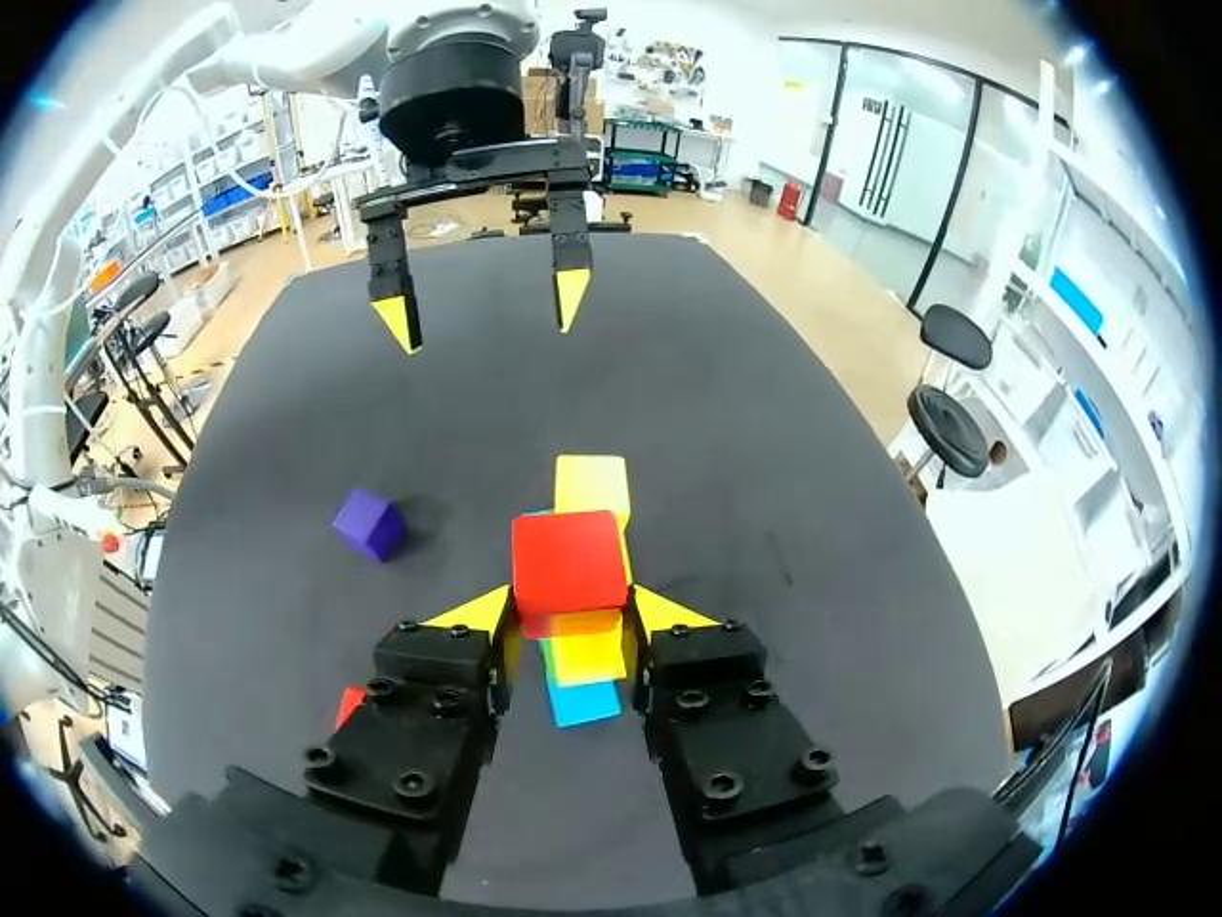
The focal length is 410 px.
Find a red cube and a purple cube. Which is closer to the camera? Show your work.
Red cube: at (569, 572), depth ≈ 10.0 cm
Purple cube: at (371, 526), depth ≈ 20.8 cm
Compare the depths: 10.0 < 20.8
Closer to the camera: red cube
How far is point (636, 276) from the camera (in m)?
0.480
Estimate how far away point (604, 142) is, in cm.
294.4
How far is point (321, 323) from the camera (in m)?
0.389
